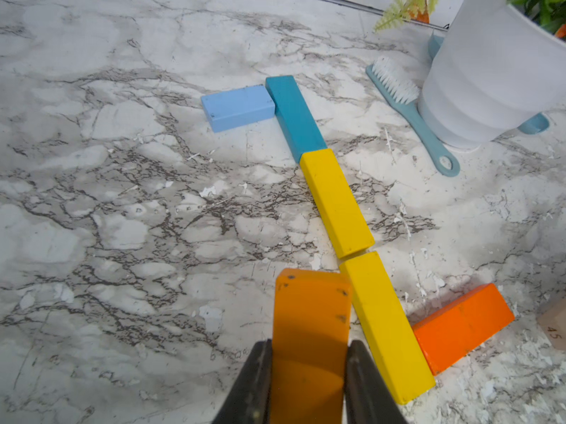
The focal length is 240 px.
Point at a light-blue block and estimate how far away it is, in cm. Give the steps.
Position in the image: (242, 106)
Endpoints: (206, 115), (270, 98)
Size in the image = √((270 - 206)² + (115 - 98)²) = 66 px
True size ≈ 6.1 cm
Distance from the camera = focal length × true size / size in the image = 240 × 6.1 / 66 = 22.2 cm
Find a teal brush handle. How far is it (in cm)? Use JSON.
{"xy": [438, 152], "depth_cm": 26.3}
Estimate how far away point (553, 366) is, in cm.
19.7
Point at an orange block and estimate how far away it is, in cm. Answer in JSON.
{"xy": [459, 327], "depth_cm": 17.7}
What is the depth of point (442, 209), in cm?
23.7
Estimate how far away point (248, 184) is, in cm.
20.3
